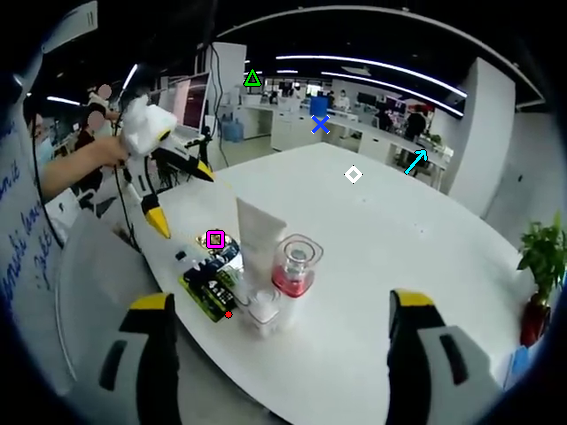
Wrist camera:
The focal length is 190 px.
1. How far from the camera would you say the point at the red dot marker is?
~24.7 centimetres
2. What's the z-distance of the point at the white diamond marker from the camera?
~75.3 centimetres
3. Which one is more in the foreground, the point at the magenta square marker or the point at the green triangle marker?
the point at the magenta square marker
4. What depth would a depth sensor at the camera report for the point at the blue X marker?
~259.7 centimetres
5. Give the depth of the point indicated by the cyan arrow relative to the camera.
~203.4 centimetres
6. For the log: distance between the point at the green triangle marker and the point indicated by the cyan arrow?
~515.7 centimetres
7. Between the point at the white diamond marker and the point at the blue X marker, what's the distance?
~220.4 centimetres
